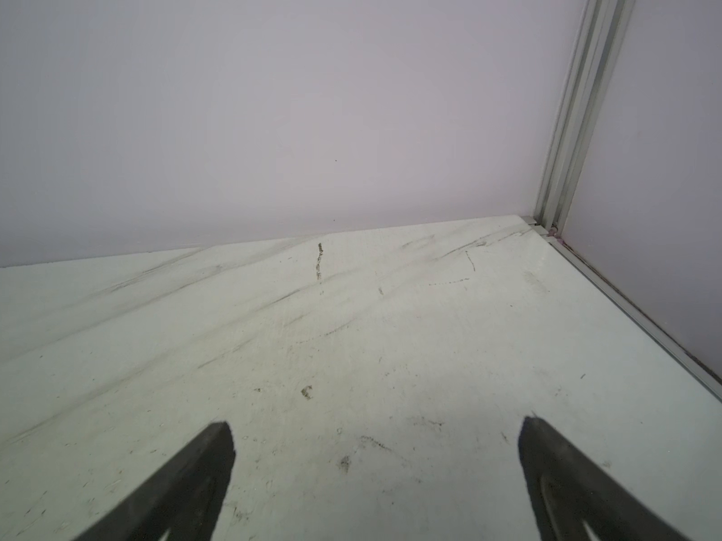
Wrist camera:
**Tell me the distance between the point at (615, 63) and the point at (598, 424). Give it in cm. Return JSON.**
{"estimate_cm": 33.5}

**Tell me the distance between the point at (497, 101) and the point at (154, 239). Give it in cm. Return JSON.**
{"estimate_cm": 46.8}

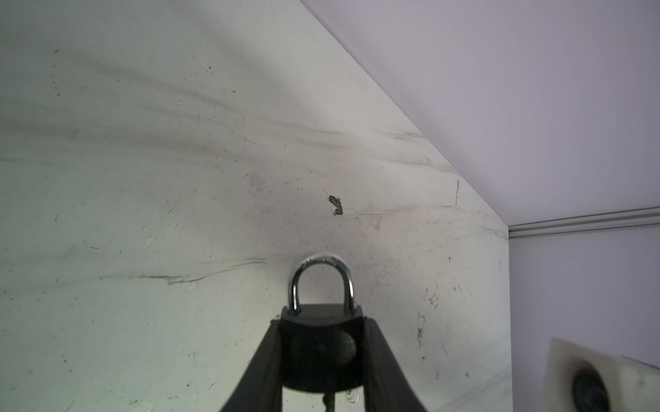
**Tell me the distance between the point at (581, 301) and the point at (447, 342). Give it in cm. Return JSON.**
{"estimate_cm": 39.7}

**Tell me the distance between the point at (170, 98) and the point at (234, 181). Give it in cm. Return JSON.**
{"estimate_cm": 10.5}

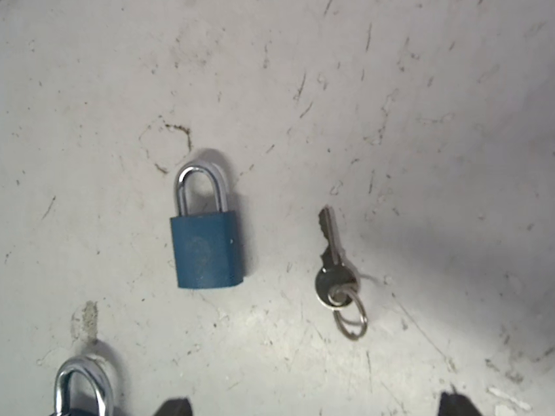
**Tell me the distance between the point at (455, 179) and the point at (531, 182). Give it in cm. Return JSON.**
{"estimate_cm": 2.0}

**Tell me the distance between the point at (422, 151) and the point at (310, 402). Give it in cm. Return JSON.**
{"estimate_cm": 9.0}

